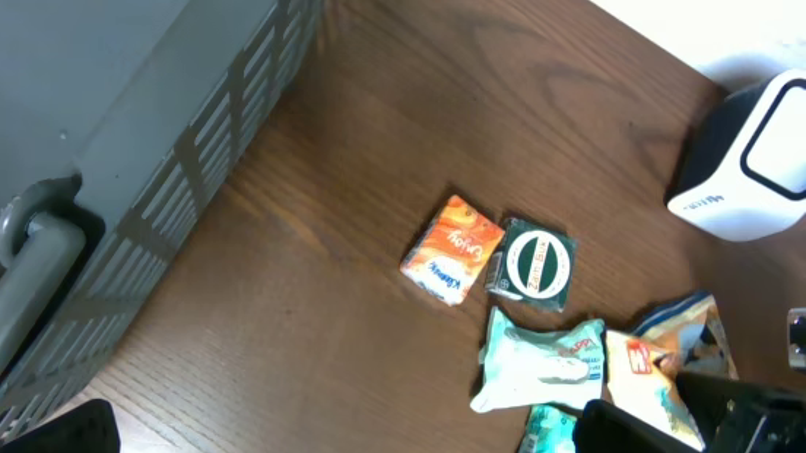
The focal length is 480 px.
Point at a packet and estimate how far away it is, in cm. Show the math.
Position in the image: (545, 367)
Endpoints: (479, 360), (601, 372)
Span in the image = √((601 − 479)² + (372 − 360)²) = 123 px
Actual span ≈ 9.8 cm
Depth = focal length × actual span / span in the image = 480 × 9.8 / 123 = 38.2 cm
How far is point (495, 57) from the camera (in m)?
0.433
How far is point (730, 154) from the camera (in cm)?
38.6
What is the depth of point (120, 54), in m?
0.359
